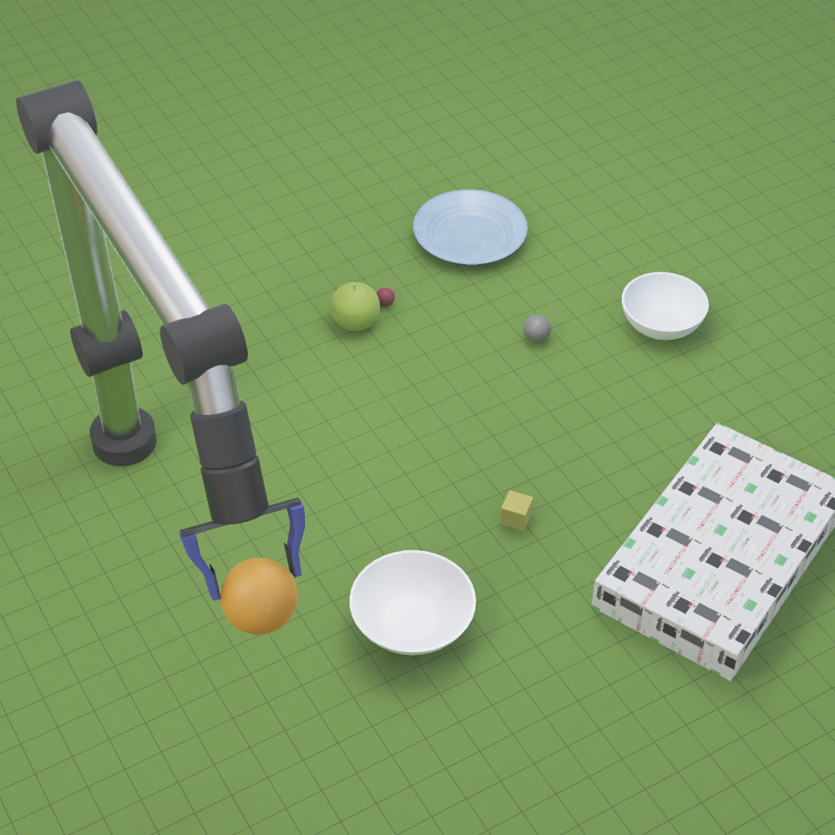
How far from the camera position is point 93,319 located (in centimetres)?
205.6

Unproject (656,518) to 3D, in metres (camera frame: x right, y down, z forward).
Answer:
(0.301, 0.126, 2.099)

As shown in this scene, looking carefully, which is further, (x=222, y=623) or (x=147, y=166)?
(x=147, y=166)

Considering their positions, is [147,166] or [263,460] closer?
[263,460]

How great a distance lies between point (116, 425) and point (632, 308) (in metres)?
0.761

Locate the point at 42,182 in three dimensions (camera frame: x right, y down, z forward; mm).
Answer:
(-591, -370, 2628)

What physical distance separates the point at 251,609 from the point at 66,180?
1.794 feet

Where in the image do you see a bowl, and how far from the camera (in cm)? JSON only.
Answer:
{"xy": [412, 602], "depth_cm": 207.1}

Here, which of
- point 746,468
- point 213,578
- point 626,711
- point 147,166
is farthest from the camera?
point 147,166

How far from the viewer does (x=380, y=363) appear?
2.359 metres

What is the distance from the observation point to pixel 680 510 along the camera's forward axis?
6.915 feet

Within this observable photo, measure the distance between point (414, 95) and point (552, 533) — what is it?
954 millimetres

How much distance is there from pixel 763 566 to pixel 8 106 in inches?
58.49

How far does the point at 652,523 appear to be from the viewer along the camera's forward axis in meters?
2.093

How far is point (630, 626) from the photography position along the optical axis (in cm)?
205.0

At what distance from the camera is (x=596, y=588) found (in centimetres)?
204.0

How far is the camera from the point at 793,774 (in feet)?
6.275

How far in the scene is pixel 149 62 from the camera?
2.848m
